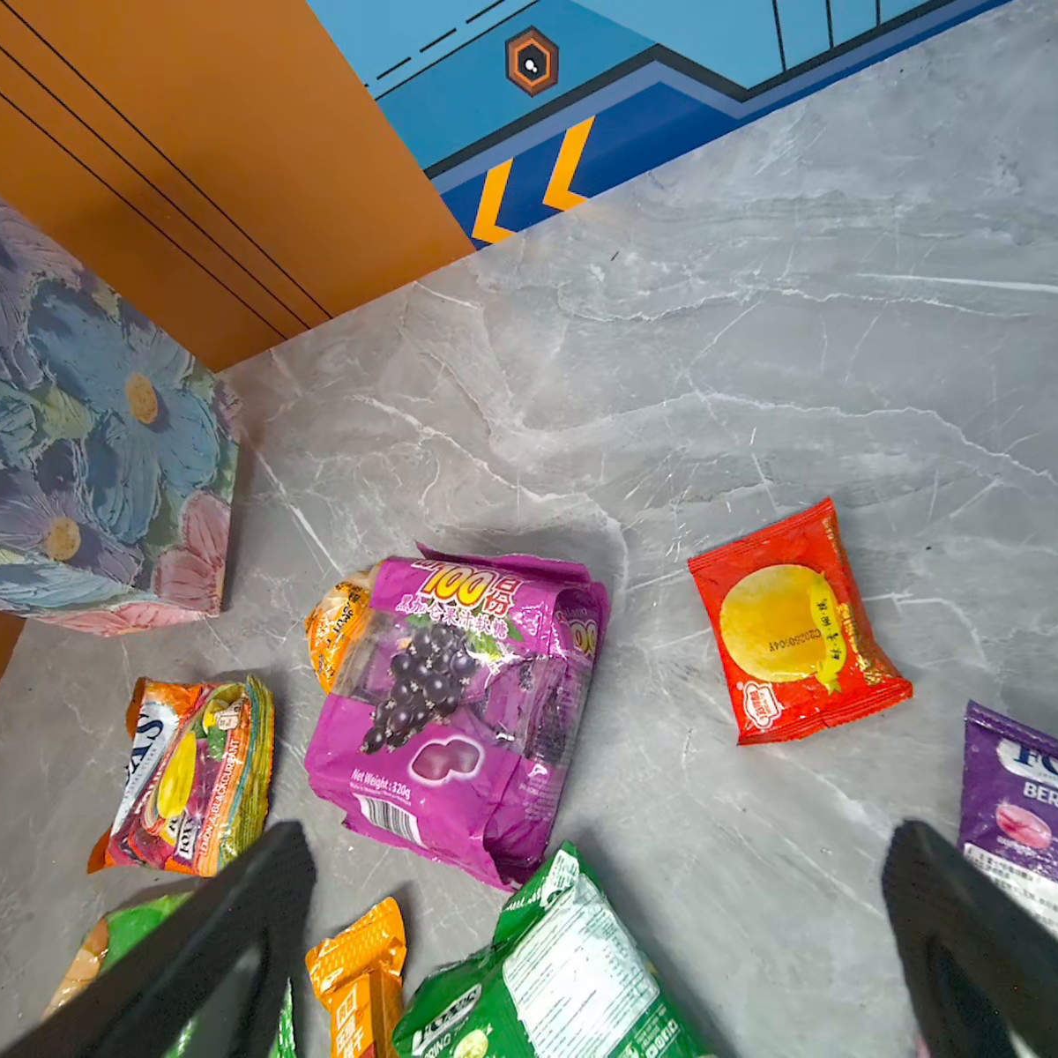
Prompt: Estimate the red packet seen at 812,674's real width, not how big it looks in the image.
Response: about 7 centimeters

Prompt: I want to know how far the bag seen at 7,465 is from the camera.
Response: about 37 centimeters

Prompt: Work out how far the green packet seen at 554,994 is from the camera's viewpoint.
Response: about 27 centimeters

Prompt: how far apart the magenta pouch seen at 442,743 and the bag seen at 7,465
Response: about 32 centimeters

